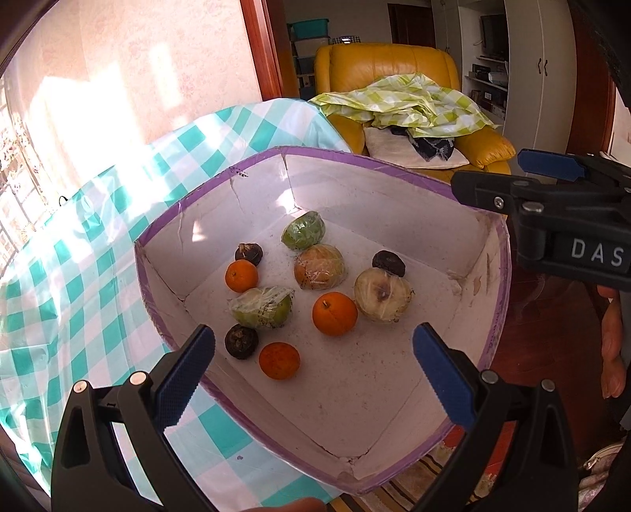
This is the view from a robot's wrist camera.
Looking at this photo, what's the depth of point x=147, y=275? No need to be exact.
8 inches

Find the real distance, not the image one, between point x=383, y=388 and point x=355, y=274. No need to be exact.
6 inches

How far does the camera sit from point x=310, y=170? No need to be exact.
13 inches

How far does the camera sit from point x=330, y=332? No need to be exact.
9 inches

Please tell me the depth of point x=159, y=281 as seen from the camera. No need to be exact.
9 inches

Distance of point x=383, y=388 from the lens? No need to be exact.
8 inches

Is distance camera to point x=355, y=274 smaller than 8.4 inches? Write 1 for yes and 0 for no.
0

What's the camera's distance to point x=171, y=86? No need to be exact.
23 inches

